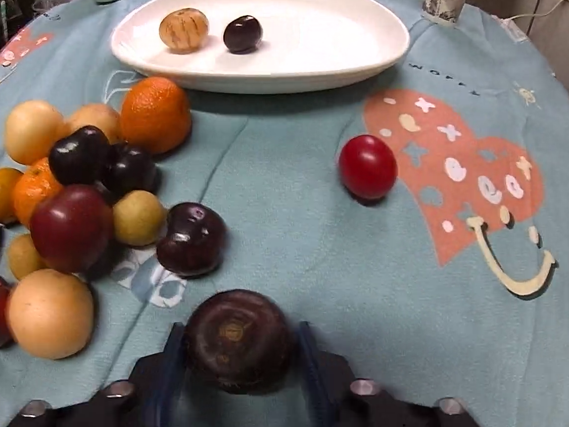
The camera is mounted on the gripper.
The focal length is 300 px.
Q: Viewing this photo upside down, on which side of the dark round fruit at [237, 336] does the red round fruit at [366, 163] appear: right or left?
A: left
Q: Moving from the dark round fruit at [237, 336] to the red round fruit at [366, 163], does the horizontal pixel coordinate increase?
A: yes
